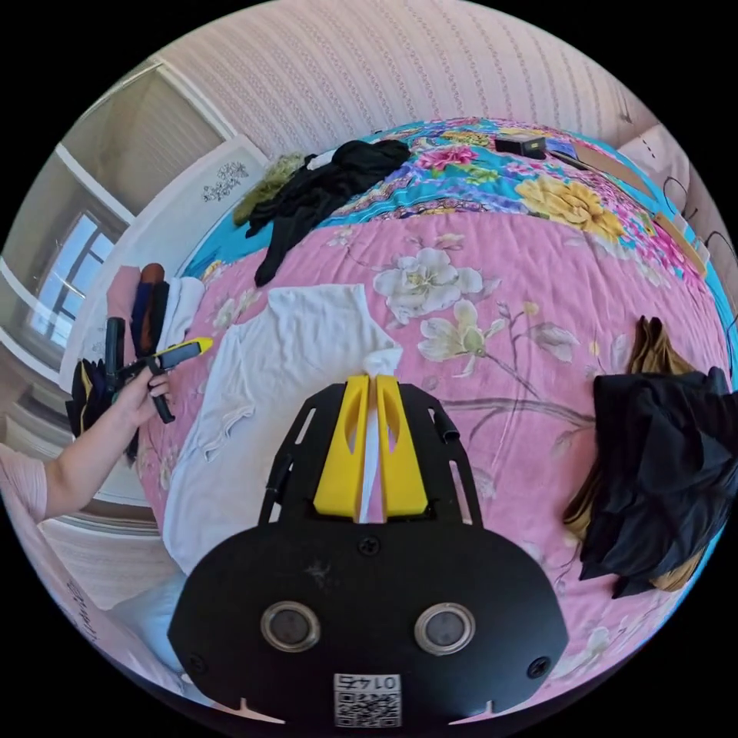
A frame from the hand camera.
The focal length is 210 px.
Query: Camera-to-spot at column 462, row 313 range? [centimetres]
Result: 17.8 centimetres
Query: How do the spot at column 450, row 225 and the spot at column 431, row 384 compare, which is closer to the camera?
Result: the spot at column 431, row 384
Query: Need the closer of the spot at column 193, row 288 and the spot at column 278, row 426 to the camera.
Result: the spot at column 278, row 426
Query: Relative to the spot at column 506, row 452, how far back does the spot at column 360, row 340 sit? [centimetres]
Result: 8.1 centimetres
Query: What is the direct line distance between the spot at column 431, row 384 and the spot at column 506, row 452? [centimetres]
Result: 8.0 centimetres
